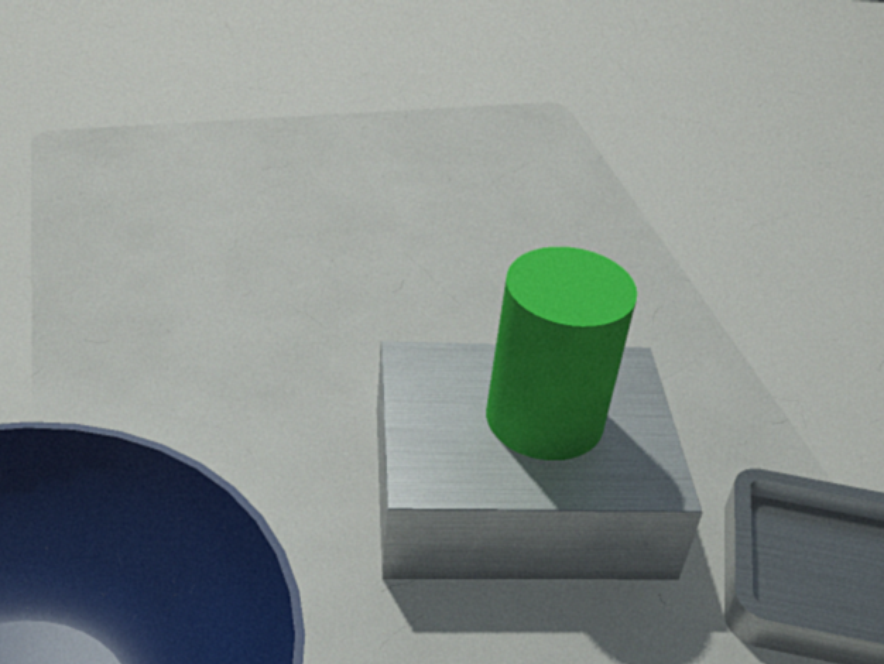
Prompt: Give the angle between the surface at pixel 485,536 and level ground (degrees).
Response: 90

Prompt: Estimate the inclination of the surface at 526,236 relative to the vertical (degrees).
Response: 90

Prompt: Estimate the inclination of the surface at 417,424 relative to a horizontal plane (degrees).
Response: 0

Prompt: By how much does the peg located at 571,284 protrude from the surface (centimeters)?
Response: 6

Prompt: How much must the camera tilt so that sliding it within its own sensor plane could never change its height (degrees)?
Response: 51

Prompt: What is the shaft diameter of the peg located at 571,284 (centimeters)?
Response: 5

